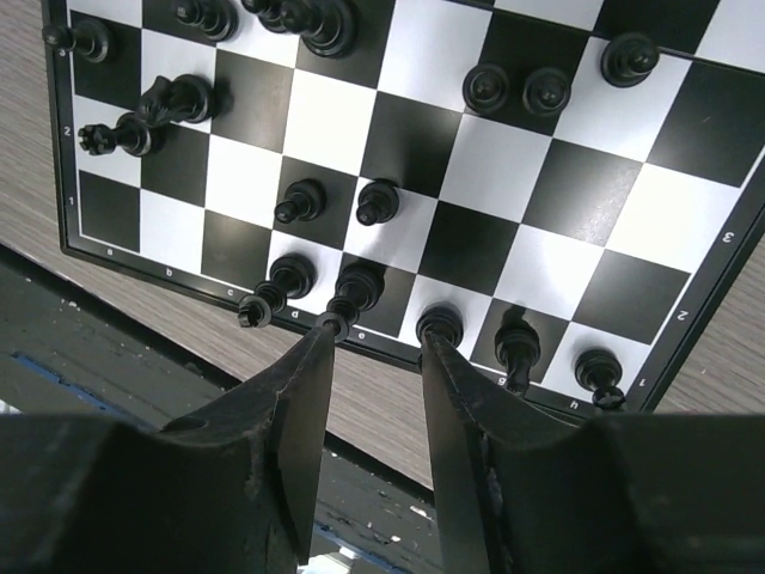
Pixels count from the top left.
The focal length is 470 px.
> Which way must you shift to be aligned with the board @ [544, 269]: left or right?
[A] left
[B] right
B
> How far should I advance the hand so its fingertips are level with the board @ [544, 269]?
[A] 0.04 metres
[B] 0.02 metres
A
